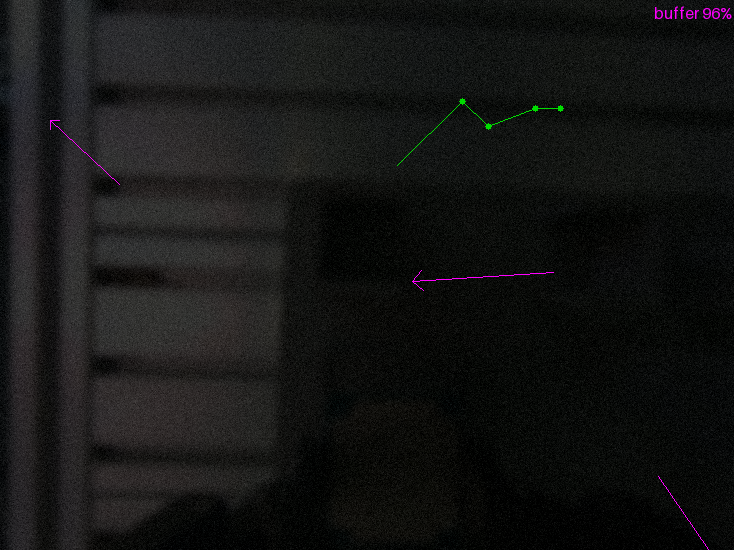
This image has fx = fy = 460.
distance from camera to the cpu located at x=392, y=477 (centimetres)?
14.0 cm
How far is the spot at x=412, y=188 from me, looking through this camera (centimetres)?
19.5 cm
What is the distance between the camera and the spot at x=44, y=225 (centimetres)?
19.6 cm
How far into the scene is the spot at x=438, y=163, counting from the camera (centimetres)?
20.0 cm
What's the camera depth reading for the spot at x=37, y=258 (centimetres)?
19.5 cm
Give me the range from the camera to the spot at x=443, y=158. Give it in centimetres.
20.0 cm
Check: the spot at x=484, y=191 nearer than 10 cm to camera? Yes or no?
no
